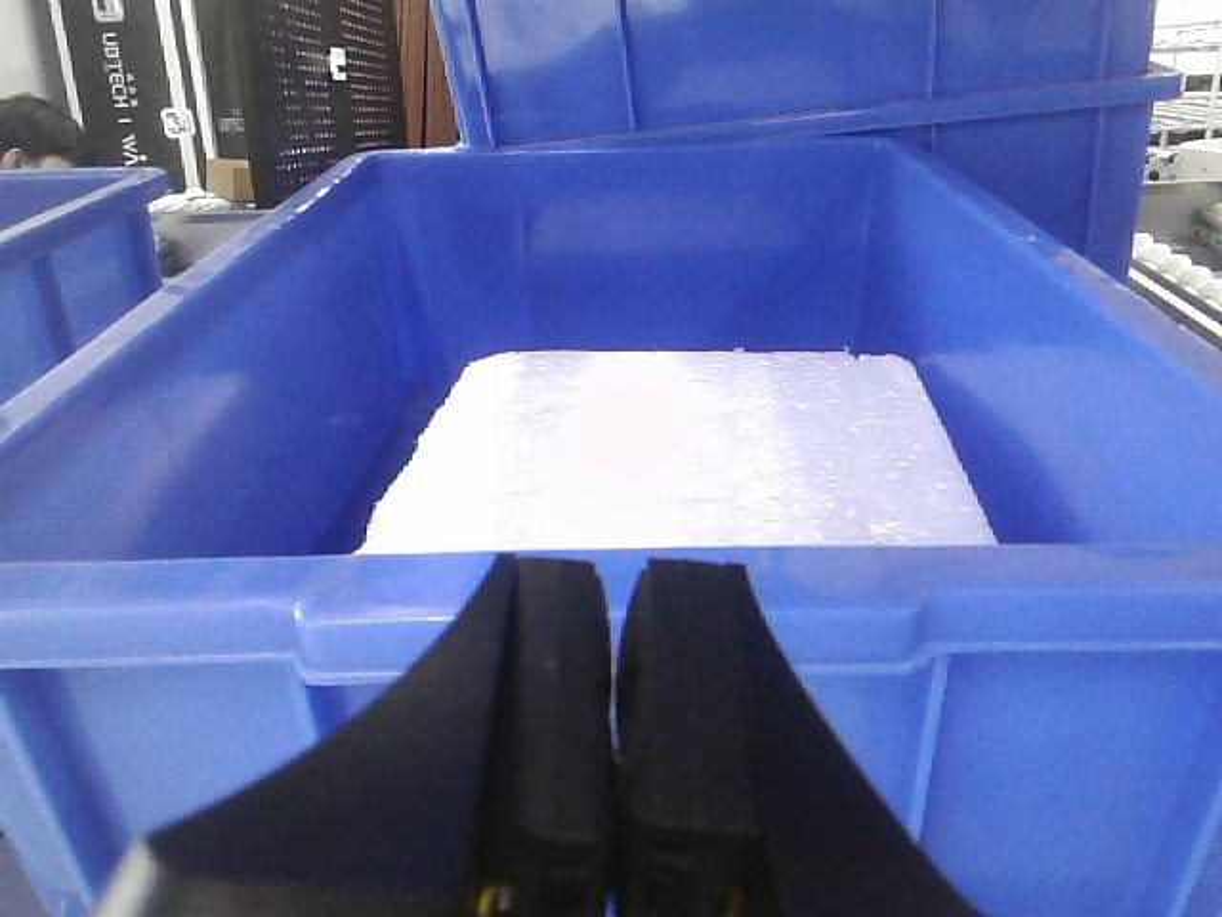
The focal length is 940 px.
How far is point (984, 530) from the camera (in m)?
0.36
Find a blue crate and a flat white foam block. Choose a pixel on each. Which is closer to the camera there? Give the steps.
Blue crate: at (841, 623), depth ≈ 17.6 cm
Flat white foam block: at (678, 447), depth ≈ 42.1 cm
Comparison: 17.6 < 42.1
Closer: blue crate
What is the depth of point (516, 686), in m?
0.09
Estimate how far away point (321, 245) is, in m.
0.50
